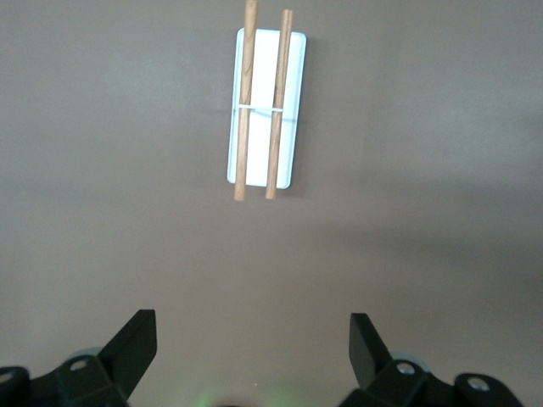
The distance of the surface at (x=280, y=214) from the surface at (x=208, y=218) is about 12.6 cm.
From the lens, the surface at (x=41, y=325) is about 64.2 cm away.
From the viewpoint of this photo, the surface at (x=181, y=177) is 56.0 cm away.
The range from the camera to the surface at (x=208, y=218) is 57.3 cm.
